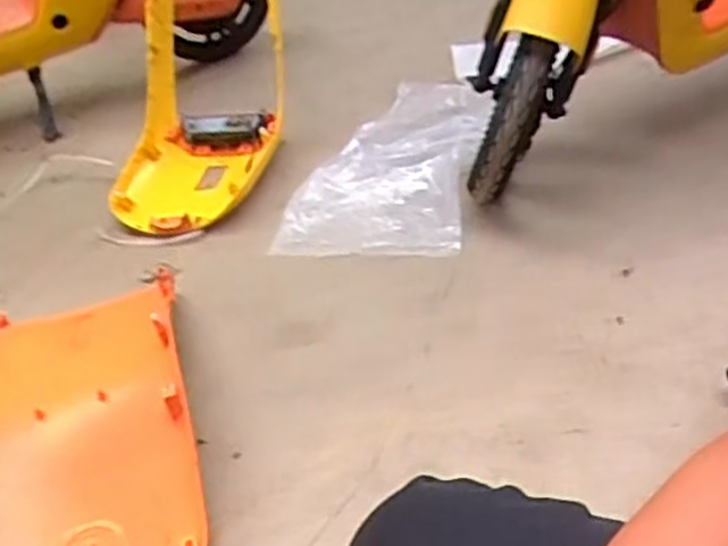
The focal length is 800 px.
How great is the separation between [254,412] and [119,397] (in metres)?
0.184

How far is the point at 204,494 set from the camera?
0.970m

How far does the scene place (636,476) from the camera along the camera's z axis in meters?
0.956

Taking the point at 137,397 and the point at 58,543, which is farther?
the point at 137,397

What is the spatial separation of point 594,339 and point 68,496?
0.730 metres

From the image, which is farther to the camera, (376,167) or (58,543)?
(376,167)

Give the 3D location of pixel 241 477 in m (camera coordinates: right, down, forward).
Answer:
(-0.159, 0.265, 1.037)

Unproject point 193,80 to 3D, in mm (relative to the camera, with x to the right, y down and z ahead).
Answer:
(-529, -601, 2543)

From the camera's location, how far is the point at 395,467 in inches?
39.76

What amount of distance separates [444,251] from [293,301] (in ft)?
0.910

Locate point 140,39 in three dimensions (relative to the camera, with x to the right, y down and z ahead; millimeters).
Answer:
(-586, -614, 2153)

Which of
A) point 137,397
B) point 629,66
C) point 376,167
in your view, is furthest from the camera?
point 629,66

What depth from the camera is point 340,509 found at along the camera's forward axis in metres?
0.969

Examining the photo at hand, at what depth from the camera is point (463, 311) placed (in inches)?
49.15

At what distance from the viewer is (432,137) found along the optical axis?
179.3 cm

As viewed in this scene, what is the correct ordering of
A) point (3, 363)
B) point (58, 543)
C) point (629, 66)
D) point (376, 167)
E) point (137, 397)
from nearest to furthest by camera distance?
point (58, 543) → point (137, 397) → point (3, 363) → point (376, 167) → point (629, 66)

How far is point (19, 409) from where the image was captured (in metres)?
1.079

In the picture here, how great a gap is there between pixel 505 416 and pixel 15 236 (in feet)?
3.726

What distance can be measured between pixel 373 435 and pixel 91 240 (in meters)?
0.835

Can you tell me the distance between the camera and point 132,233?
1.596 meters

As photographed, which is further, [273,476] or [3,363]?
[3,363]

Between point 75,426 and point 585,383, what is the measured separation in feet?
2.217

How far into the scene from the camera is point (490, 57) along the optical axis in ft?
4.590
